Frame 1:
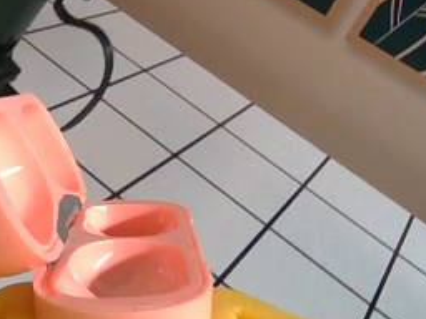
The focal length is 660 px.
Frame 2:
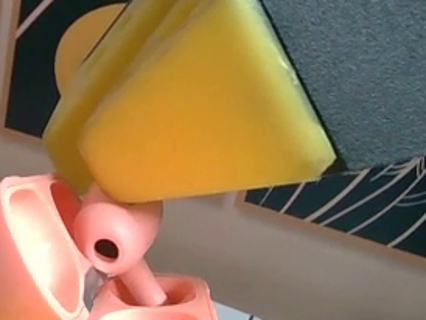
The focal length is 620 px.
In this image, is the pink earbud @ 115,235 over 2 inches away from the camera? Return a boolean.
true
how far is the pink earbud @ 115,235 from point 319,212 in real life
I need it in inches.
26.9
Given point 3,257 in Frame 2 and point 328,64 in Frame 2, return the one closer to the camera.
point 3,257 in Frame 2
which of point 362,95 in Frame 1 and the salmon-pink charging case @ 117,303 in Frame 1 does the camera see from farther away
point 362,95 in Frame 1
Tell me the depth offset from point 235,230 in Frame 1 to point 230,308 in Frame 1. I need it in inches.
-18.4
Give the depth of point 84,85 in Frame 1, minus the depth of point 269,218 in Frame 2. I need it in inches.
-6.5
